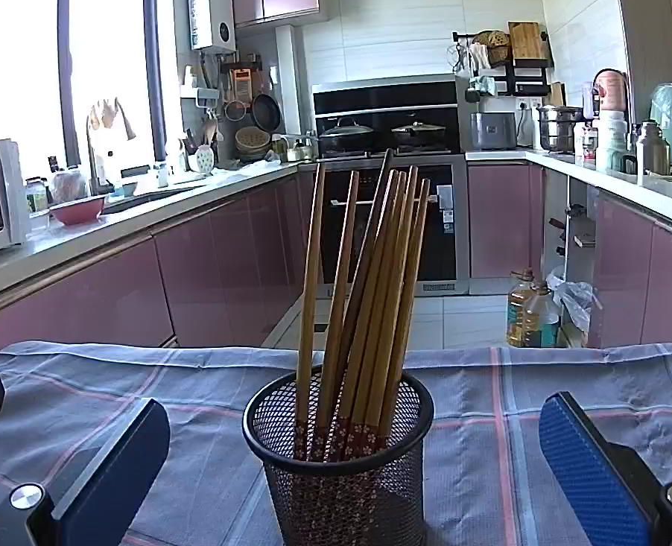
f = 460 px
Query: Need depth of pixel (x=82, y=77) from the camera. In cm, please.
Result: Depth: 165.6 centimetres.
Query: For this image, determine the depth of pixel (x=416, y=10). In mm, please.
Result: About 2522 millimetres.
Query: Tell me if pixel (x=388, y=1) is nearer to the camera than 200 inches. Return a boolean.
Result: true
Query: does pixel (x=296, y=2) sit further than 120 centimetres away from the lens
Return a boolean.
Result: true
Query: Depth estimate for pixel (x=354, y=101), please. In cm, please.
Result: Its depth is about 266.9 centimetres.
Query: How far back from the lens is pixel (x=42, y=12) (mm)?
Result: Its depth is about 1342 millimetres.
